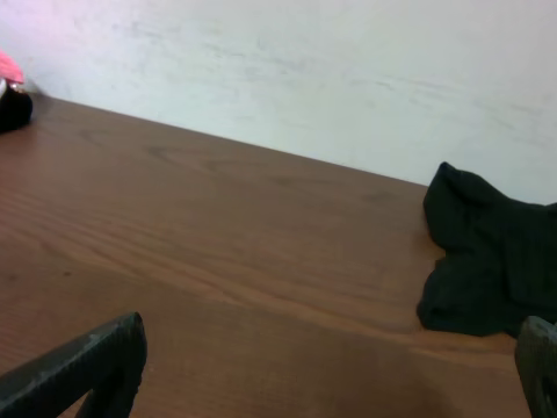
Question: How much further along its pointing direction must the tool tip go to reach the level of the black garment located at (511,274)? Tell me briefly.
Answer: Around 25.3cm to go.

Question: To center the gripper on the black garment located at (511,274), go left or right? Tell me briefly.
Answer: Hmm, right.

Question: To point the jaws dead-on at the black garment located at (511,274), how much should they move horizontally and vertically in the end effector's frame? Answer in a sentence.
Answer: Move the gripper 18.4cm right and 15.3cm down.

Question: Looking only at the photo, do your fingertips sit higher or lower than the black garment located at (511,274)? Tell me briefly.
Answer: In the photo, the fingertips appear lower than the black garment located at (511,274).

